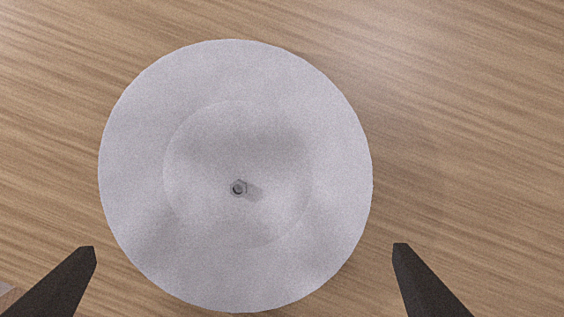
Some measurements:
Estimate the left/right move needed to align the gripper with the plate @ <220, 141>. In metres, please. Left 0.040 metres
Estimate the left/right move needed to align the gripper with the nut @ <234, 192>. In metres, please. Left 0.029 metres
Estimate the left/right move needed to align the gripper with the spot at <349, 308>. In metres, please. Right 0.066 metres
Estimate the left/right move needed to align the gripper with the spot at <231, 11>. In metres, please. Left 0.030 metres
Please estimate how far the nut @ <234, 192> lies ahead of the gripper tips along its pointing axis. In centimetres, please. 27.3 centimetres
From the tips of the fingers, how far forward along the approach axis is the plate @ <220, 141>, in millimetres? 290 millimetres
